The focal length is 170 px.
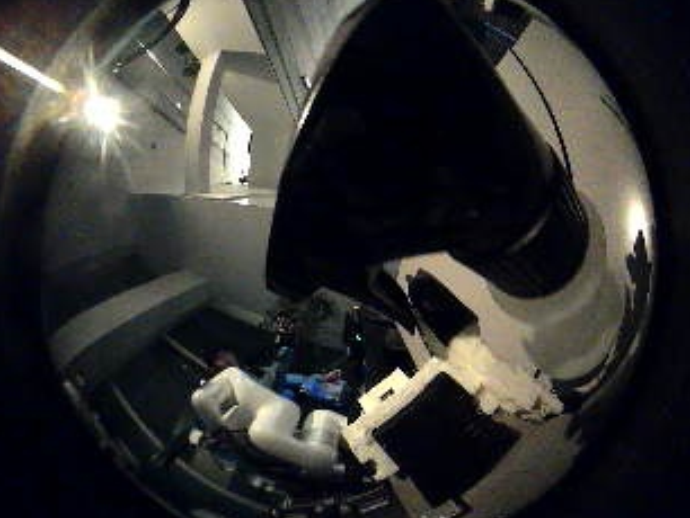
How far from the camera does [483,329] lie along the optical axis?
0.25m

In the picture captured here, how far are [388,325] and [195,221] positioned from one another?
9.599ft

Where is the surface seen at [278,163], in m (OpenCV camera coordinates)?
(-1.289, -1.840, 2.871)

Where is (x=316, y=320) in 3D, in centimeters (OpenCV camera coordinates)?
(-41.3, 91.2, 240.9)

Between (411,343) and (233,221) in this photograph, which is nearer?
(411,343)

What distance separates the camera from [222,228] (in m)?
2.02

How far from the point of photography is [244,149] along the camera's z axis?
3088 millimetres

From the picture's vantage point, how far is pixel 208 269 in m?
2.34

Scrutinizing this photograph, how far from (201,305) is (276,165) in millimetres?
2938

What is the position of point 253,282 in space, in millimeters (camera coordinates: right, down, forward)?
(-1337, 353, 2311)

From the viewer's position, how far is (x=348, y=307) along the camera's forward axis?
225.3 cm

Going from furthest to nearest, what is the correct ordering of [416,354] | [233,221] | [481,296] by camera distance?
[233,221] → [416,354] → [481,296]

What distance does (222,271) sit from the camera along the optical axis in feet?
7.60

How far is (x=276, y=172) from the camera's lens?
9.670ft

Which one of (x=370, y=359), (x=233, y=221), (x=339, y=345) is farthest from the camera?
(x=339, y=345)

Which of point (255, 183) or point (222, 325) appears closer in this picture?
point (222, 325)

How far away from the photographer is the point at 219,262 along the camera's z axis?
2.25m

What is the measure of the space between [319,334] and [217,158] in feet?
13.39

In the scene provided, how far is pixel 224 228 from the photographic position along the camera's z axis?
6.620 feet

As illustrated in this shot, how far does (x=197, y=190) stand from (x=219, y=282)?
152.5 centimetres

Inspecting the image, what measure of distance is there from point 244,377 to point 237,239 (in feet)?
7.04

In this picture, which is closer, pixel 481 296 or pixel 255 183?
pixel 481 296

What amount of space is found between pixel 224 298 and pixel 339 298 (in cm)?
206.5
